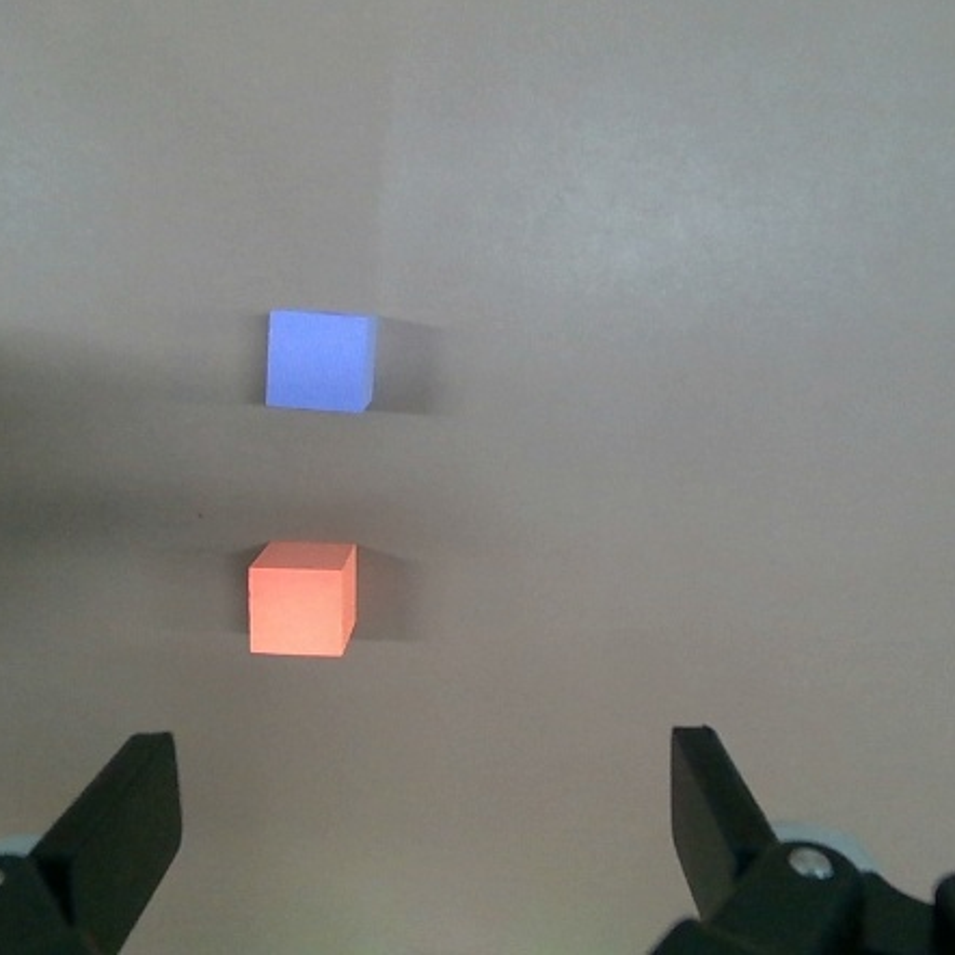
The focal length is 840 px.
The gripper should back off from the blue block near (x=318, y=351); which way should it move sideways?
Right

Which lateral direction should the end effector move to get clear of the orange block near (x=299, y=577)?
Right

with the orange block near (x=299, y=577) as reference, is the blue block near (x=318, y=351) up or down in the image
Up

